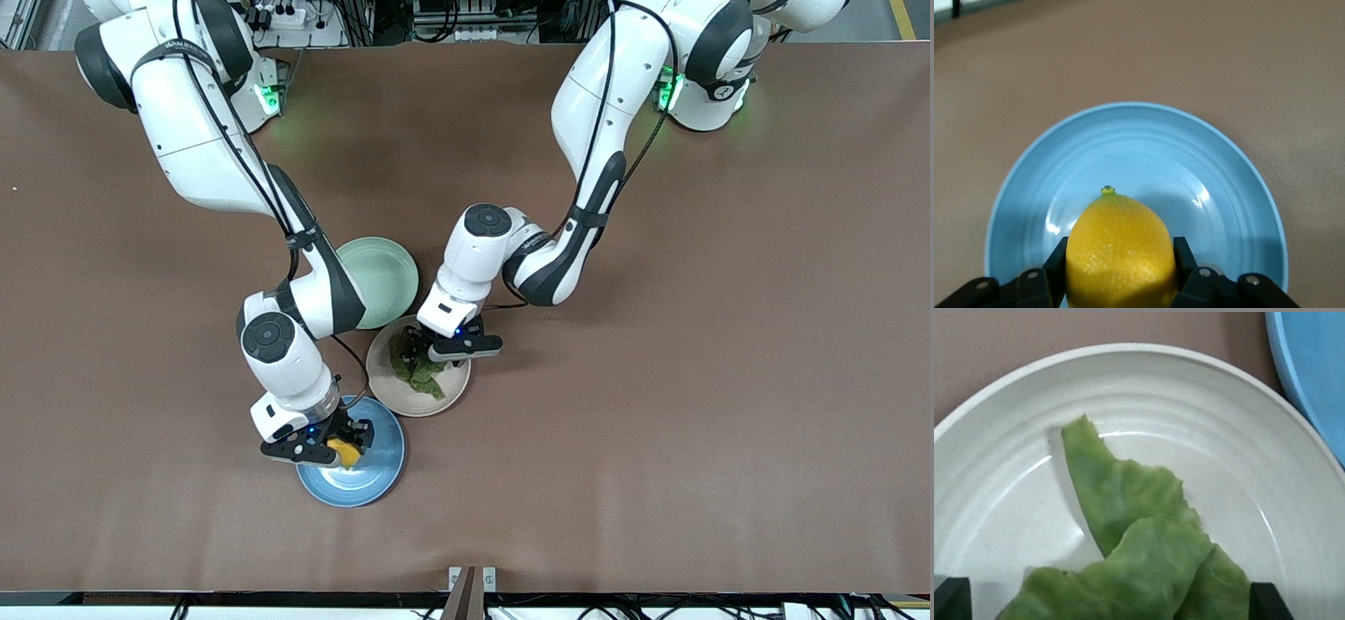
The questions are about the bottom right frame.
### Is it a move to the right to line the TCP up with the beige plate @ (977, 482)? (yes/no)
no

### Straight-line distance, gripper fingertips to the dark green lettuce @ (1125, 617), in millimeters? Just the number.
12

